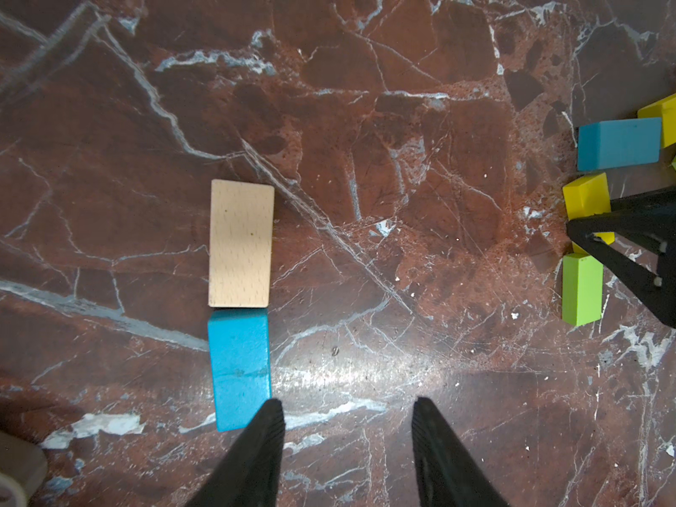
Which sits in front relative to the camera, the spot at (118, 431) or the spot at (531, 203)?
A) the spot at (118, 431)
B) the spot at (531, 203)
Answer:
A)
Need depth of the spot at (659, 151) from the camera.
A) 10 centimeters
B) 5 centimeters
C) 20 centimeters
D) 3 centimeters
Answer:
C)
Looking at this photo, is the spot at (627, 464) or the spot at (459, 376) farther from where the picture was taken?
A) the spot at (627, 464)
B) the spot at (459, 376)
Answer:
A)
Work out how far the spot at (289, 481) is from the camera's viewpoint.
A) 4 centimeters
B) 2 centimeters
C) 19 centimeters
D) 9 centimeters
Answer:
C)
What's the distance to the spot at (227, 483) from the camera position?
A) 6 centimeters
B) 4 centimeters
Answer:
A)
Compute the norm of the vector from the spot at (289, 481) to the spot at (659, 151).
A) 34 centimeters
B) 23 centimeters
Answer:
A)
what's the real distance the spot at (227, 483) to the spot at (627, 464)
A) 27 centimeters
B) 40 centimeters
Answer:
B)
